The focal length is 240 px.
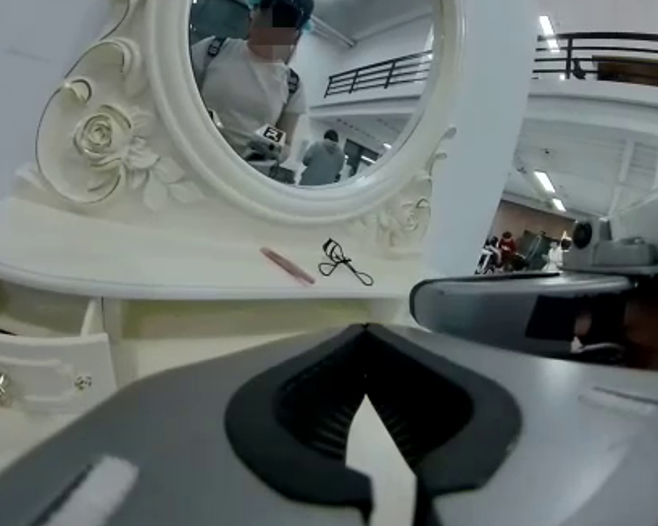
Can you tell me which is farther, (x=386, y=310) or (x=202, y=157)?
(x=386, y=310)

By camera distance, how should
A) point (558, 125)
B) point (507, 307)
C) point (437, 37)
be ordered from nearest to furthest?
point (507, 307) → point (437, 37) → point (558, 125)

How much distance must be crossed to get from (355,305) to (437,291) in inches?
14.22

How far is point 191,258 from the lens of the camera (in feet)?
0.84

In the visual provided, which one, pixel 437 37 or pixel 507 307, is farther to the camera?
pixel 437 37

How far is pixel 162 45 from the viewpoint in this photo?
0.17 metres

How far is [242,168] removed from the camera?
0.28 metres

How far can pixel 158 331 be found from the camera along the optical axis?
261 millimetres

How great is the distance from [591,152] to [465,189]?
12.639ft

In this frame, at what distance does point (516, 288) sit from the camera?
0.09 metres

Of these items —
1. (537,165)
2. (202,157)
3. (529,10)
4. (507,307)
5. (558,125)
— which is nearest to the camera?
(507,307)

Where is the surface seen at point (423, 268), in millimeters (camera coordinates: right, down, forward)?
(207, 18, 520)

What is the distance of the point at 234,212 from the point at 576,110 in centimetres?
330.4

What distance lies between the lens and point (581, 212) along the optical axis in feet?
11.83

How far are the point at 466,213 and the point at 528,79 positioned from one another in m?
0.68

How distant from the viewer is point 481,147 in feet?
1.80

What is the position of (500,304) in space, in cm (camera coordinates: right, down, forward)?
(7.3, 2.1, 9.1)

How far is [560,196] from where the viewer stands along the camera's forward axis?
3622mm

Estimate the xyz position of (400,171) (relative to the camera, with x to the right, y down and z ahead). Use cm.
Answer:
(13.1, -16.6, 41.2)

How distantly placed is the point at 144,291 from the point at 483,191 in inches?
32.74

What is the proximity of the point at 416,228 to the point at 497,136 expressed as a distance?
1.559 feet

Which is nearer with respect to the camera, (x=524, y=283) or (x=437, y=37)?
(x=524, y=283)

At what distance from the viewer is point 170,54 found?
7.04 inches
